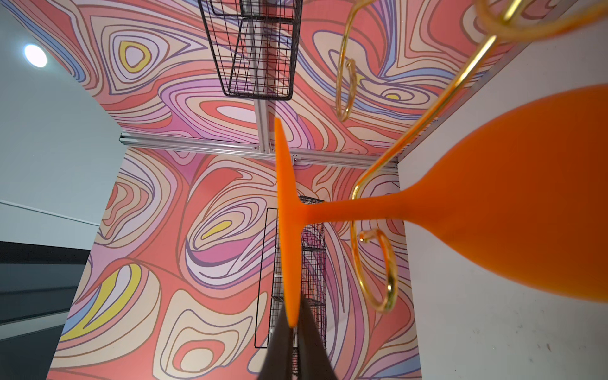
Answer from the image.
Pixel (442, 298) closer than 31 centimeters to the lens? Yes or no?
No.
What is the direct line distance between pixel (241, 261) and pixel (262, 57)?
Approximately 51.0 centimeters.
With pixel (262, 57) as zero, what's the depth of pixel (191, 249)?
Approximately 21.5 centimeters.
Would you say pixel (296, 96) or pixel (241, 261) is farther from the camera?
Pixel (241, 261).
